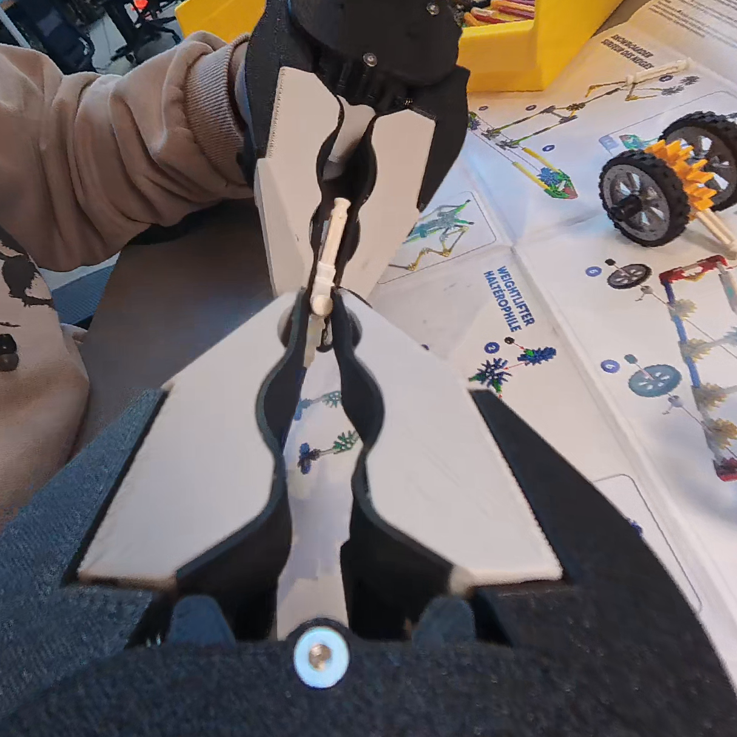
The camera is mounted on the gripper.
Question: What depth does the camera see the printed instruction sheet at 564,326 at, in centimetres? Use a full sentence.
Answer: The printed instruction sheet at 564,326 lies at roughly 22.9 centimetres from the camera.

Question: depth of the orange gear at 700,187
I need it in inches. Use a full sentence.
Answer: Along the camera's viewing axis, the orange gear at 700,187 is 8.6 inches out.

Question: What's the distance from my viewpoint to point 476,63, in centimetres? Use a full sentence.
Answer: From the viewpoint of this photo, point 476,63 is 34.1 centimetres away.

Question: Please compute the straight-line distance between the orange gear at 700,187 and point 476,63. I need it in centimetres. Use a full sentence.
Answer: In the real scene, the orange gear at 700,187 and point 476,63 are separated by 19.6 centimetres, point to point.

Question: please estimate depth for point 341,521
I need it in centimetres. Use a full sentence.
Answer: Looking through the camera, point 341,521 is about 20.9 centimetres away.

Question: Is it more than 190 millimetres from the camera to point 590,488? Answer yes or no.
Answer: no

